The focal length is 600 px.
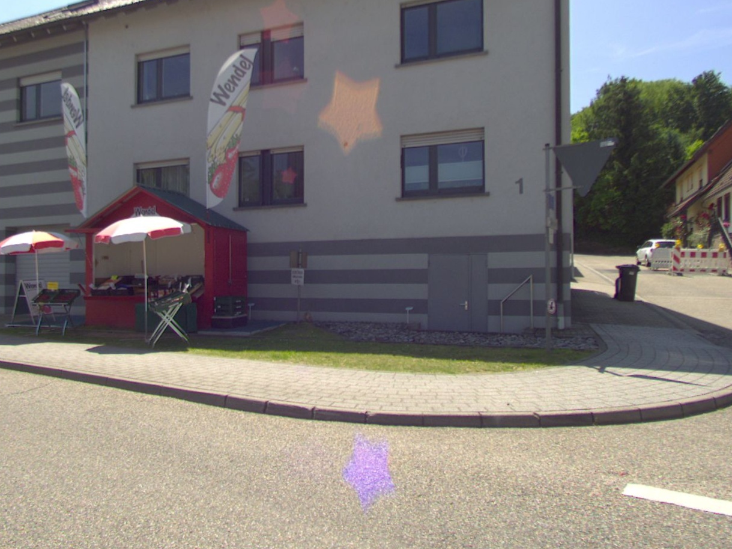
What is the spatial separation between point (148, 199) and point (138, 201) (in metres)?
0.28

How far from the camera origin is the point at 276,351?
9.40m

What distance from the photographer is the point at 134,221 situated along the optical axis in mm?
12390

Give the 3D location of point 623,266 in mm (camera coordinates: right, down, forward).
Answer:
(6750, -200, 16942)

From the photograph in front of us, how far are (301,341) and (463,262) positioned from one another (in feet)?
12.5

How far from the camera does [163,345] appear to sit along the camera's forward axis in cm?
1031

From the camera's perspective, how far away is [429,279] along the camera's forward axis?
40.8 ft

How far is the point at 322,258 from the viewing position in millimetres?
13086

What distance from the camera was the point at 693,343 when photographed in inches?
414

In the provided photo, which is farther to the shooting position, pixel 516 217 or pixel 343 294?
pixel 343 294

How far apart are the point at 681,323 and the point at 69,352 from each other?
39.5ft

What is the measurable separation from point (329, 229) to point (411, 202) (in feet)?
6.14

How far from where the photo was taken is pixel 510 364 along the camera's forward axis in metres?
8.16

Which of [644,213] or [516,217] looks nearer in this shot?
[516,217]

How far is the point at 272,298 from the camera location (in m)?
13.4

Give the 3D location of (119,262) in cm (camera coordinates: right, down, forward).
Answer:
(-596, -28, 1386)

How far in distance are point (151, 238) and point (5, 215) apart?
9167 millimetres

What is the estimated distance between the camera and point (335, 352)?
898 cm

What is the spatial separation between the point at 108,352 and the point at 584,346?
293 inches

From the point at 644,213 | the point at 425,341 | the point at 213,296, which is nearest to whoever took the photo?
the point at 425,341

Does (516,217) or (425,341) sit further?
(516,217)

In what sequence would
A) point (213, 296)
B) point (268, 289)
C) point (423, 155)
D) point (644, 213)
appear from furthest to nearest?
point (644, 213) → point (423, 155) → point (268, 289) → point (213, 296)

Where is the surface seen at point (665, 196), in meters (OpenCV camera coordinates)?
(26.24, -6.73, 56.93)
